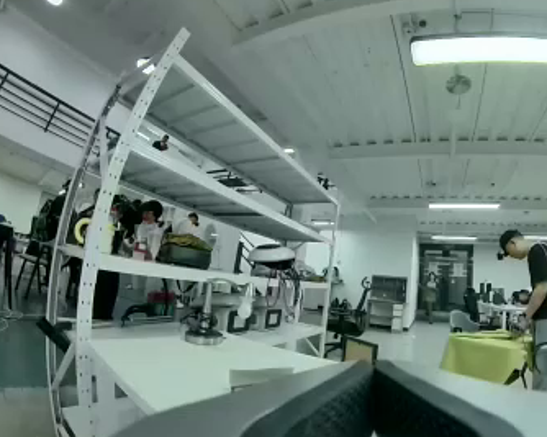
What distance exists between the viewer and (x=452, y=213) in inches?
153.99

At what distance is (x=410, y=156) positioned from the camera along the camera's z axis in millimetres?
2633

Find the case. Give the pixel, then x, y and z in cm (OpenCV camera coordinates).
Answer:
(251, 377), at (-7.5, 37.7, 55.5)

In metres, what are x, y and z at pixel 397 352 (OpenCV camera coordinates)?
(1.697, 2.026, 3.013)

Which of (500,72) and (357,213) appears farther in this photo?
(357,213)

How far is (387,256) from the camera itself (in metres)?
4.415

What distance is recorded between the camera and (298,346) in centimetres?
277.6

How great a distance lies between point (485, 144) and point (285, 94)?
2.385 meters

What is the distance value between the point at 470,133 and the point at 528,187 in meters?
2.008

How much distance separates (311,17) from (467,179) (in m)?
3.328

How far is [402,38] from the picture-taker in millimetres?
1496

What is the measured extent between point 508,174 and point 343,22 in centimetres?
330.8

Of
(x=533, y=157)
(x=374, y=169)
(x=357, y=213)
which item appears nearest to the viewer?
(x=533, y=157)

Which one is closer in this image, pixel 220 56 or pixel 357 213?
pixel 220 56

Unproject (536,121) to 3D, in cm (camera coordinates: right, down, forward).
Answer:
(263.1, -114.2, 153.7)

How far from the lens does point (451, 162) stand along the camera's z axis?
111.11 inches

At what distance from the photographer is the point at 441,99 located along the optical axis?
1905 mm

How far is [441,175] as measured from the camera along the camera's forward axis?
10.602ft
